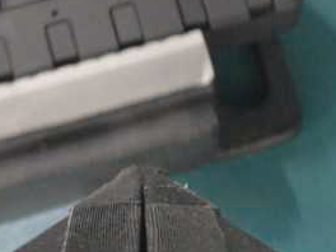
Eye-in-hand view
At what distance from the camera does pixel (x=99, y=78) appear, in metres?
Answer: 0.250 metres
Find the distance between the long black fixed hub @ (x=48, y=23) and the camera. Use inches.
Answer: 10.1 inches
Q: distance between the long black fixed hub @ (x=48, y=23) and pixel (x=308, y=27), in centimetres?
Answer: 10.5 centimetres
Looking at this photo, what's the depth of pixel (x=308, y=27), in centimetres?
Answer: 31.3 centimetres
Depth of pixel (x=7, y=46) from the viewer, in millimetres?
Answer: 255 millimetres
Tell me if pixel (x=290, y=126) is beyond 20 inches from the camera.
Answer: no
